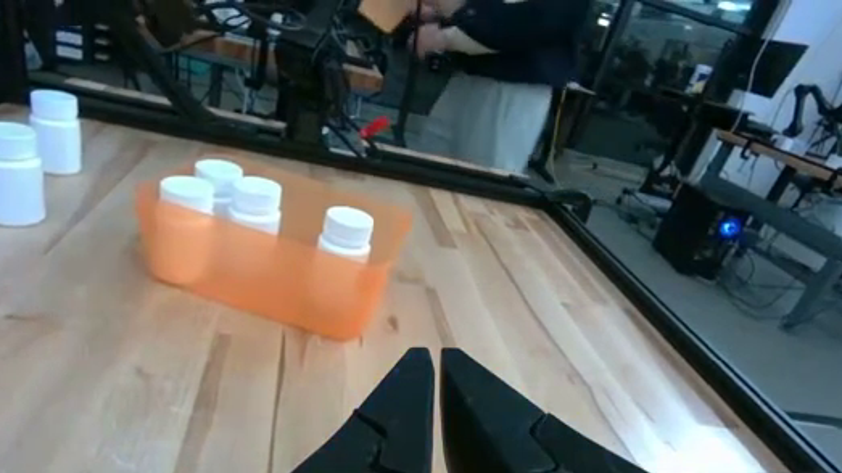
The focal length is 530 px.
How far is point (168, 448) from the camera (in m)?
0.261
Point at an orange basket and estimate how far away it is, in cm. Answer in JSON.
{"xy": [264, 272], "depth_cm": 36.3}
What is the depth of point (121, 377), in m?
0.293
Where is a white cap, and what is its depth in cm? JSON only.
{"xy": [7, 139], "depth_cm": 36.7}
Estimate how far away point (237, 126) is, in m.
0.718
